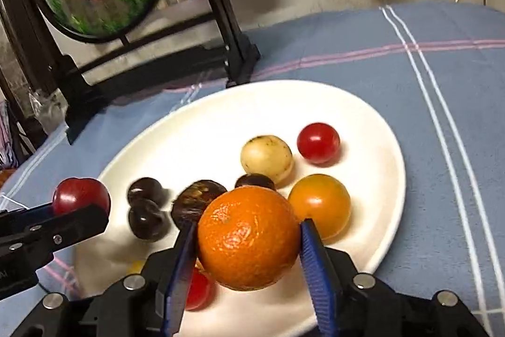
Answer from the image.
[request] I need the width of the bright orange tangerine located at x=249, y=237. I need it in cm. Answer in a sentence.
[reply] From the image, the width of the bright orange tangerine located at x=249, y=237 is estimated at 4.1 centimetres.
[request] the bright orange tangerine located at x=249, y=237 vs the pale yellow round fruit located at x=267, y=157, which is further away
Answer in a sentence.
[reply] For the bright orange tangerine located at x=249, y=237 versus the pale yellow round fruit located at x=267, y=157, the deeper object is the pale yellow round fruit.
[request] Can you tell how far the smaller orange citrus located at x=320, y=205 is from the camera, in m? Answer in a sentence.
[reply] Along the camera's viewing axis, the smaller orange citrus located at x=320, y=205 is 0.149 metres out.
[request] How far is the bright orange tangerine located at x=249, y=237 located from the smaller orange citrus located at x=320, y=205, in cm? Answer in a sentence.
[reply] Between the bright orange tangerine located at x=249, y=237 and the smaller orange citrus located at x=320, y=205, the distance is 5.8 centimetres.
